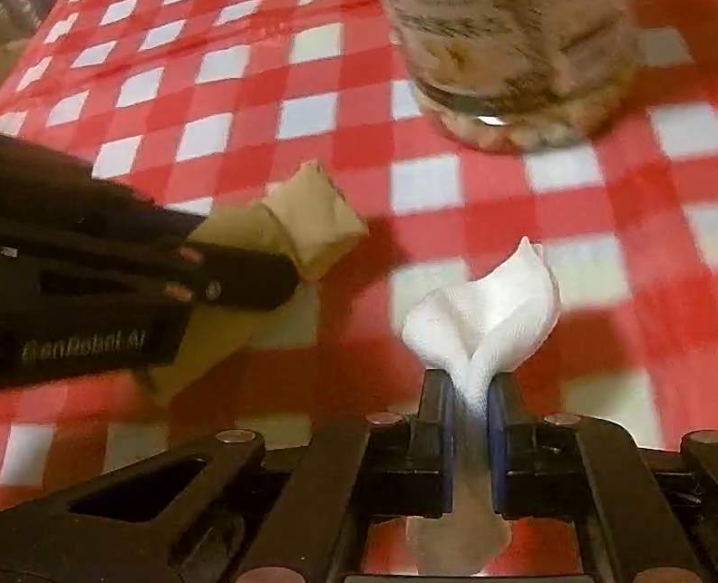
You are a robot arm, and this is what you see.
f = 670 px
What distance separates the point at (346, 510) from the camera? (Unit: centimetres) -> The point at (346, 510) sits about 7.5 centimetres away.
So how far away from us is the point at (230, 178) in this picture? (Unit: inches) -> Looks like 11.8 inches.
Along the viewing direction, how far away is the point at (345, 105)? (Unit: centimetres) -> I'd say 30.4 centimetres.
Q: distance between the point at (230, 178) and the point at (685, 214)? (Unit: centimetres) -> Approximately 19.2 centimetres.
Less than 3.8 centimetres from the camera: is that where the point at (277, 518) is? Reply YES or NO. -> NO
